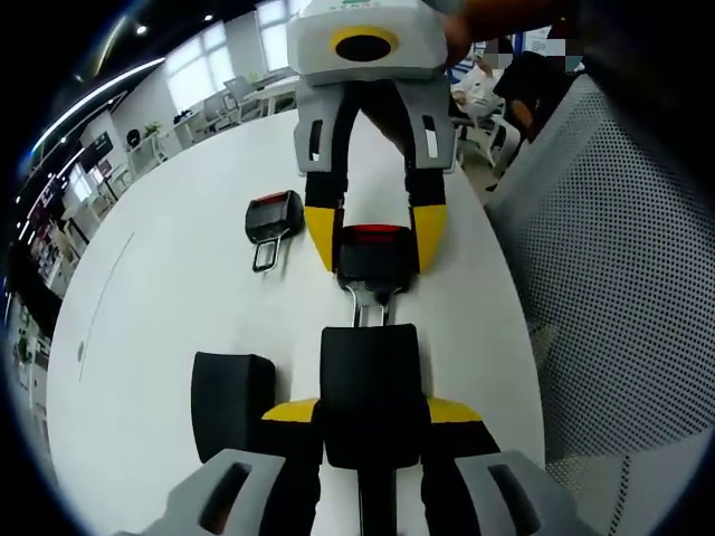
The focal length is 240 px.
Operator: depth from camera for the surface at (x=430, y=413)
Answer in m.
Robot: 0.086 m
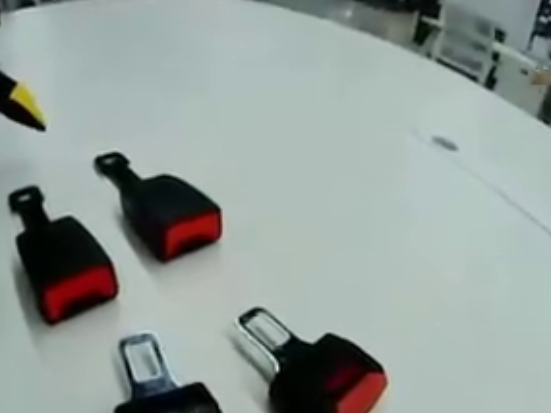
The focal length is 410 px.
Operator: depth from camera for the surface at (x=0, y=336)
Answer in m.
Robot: 0.196 m
